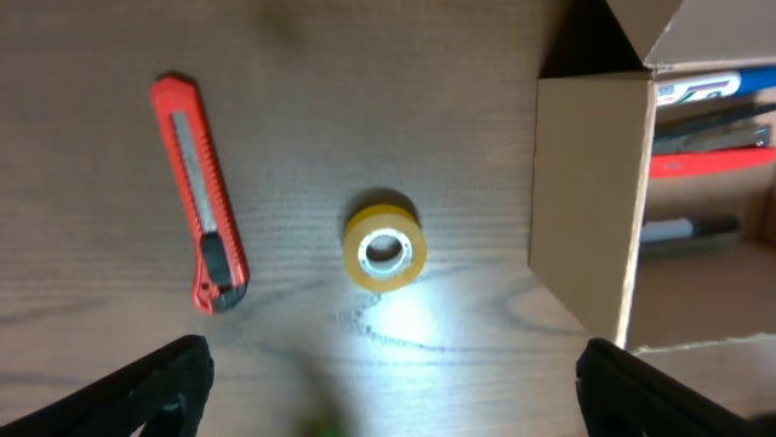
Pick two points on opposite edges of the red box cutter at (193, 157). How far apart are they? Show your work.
Actual size: about 14.8 cm
Edge pixels: (176, 75), (225, 310)
Size in pixels = sqrt((225 - 176)^2 + (310 - 75)^2) = 240 px
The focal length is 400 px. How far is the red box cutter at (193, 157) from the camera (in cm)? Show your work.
Depth = focal length * actual size / size in pixels = 400 * 14.8 / 240 = 24.7 cm
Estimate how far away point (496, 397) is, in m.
0.329
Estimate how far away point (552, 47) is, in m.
0.241
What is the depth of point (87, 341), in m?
0.269
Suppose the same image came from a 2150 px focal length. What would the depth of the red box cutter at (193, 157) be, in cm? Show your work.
Depth = focal length * actual size / size in pixels = 2150 * 14.8 / 240 = 132.6 cm
